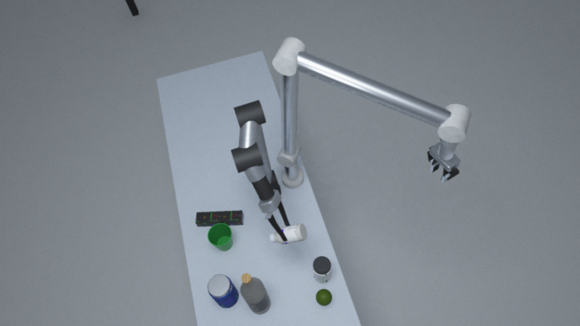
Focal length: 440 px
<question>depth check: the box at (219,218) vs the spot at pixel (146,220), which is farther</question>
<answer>spot at pixel (146,220)</answer>
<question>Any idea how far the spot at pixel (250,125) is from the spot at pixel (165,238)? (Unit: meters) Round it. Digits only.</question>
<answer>1.6</answer>
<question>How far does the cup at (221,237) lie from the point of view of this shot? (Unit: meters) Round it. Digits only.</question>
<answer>1.7</answer>
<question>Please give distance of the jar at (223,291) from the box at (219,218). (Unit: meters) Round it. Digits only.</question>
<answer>0.3</answer>
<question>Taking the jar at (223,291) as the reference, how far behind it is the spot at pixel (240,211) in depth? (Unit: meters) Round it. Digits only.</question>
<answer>0.3</answer>
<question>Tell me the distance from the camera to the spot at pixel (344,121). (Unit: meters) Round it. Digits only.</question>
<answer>2.9</answer>
